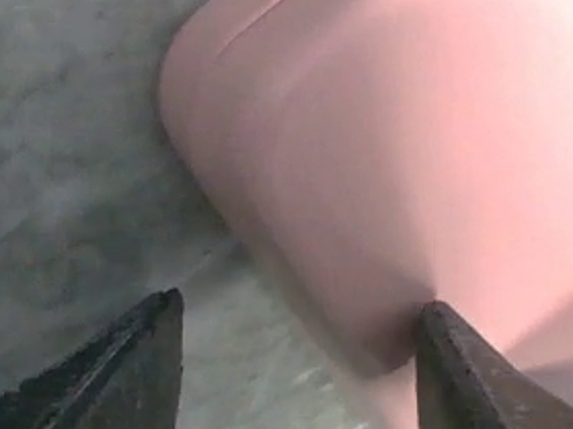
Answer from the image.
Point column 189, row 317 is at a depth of 6.3 inches.
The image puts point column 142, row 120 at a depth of 5.5 inches.
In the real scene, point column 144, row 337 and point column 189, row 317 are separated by 1.5 inches, point to point.
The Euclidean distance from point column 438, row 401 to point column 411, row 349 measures 1.3 inches.
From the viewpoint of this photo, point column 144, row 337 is 4.8 inches away.
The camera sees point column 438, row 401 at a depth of 4.6 inches.
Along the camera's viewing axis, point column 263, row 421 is 7.2 inches out.
